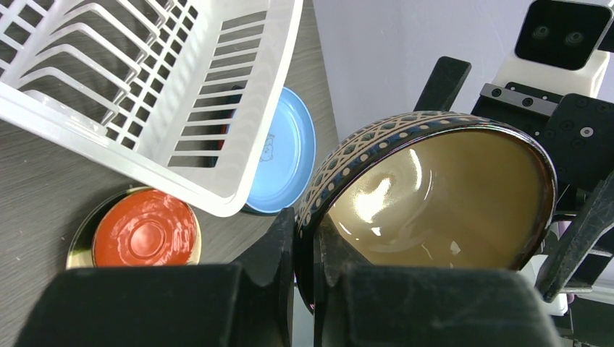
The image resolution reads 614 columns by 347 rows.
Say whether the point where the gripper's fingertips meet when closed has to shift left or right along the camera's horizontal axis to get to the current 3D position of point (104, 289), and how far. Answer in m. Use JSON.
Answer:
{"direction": "left", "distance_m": 0.018}

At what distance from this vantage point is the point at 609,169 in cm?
17.6

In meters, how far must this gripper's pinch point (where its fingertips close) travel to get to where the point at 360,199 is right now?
0.034

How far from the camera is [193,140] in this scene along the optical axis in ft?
1.191

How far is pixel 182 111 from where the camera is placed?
38.5cm

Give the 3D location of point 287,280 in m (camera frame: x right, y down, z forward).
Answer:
(-0.006, 0.031, 0.092)

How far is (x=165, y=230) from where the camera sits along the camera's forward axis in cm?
36.7

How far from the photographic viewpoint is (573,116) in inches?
7.34

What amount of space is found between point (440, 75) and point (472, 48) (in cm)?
47.3

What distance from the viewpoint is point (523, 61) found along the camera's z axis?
0.216 metres

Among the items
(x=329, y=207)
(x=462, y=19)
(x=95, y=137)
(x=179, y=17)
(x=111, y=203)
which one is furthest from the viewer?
(x=462, y=19)

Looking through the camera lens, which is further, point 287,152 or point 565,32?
point 287,152

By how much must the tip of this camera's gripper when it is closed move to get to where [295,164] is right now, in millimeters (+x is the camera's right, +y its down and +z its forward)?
(-18, -37, 412)

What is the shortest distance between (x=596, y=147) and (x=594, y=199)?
4.6 cm

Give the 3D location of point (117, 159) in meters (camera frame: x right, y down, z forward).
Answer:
(-0.123, -0.010, 0.202)

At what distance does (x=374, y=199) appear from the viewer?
0.166m

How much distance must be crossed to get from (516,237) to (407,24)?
0.598m

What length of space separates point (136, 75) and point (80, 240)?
18.1 cm

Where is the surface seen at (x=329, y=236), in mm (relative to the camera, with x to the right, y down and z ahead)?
(7, 20, 102)

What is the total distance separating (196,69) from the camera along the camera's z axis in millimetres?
405

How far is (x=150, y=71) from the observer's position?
359 mm

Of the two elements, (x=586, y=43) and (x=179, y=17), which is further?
(x=179, y=17)

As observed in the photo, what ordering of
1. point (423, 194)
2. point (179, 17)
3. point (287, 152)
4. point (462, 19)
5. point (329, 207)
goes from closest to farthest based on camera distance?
1. point (329, 207)
2. point (423, 194)
3. point (179, 17)
4. point (287, 152)
5. point (462, 19)

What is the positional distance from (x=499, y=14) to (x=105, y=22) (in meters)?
0.617

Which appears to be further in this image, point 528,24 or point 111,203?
point 111,203

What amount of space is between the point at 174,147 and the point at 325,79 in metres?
0.461

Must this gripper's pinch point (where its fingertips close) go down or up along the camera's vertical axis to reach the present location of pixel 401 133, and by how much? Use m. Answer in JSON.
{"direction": "up", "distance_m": 0.033}
